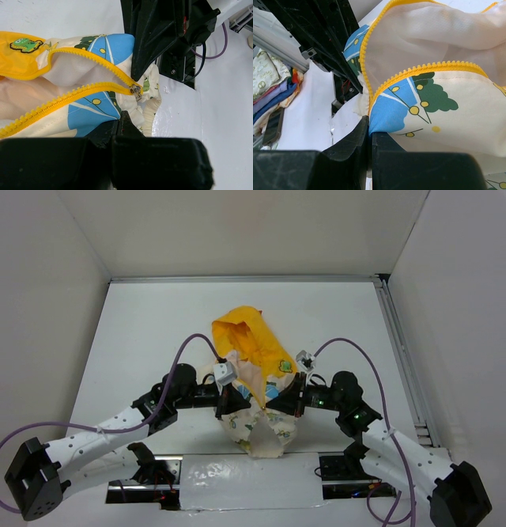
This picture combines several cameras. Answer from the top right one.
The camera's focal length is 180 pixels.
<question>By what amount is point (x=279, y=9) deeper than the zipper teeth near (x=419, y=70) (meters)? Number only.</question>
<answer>0.047</answer>
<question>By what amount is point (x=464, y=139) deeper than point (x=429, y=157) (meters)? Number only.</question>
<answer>0.084</answer>
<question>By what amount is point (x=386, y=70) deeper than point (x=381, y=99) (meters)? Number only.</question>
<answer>0.049</answer>
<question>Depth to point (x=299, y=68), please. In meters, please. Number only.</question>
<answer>0.778</answer>
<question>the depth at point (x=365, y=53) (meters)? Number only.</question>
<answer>0.154</answer>
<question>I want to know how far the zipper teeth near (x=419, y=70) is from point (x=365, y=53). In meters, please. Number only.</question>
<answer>0.056</answer>
